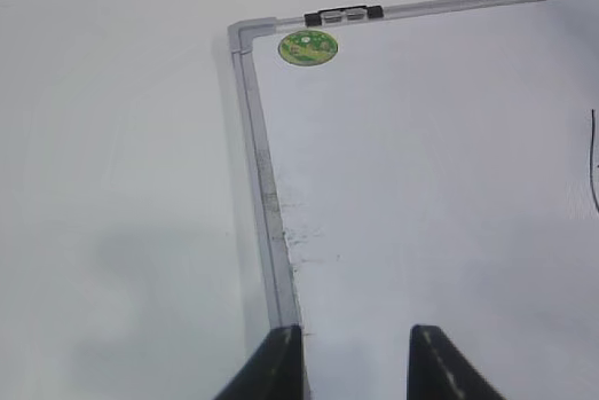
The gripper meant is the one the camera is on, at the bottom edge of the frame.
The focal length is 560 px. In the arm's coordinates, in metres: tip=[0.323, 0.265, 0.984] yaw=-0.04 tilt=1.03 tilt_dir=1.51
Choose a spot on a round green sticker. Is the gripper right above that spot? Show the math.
Round green sticker: at (307, 46)
Going straight down, the gripper lands: below the image
Error right in the image ≈ -0.034 m
Error up in the image ≈ 0.400 m
Image right, in the arm's axes = (cos(yaw), sin(yaw)) = (cos(-0.04), sin(-0.04)) = (0.999, -0.040)
Image up, in the arm's axes = (-sin(yaw), cos(yaw)) = (0.040, 0.999)
Move = error right × image right + error up × image up = -0.034 × (0.999, -0.040) + 0.400 × (0.040, 0.999) = (-0.018, 0.401) m
Goal = tip + move = (0.323, 0.265) + (-0.018, 0.401) = (0.305, 0.666) m
Length of the move = √((-0.018)² + 0.401²) = 0.401 m
Lined up (within 0.02 m)? 0.401 ≥ 0.02, so no
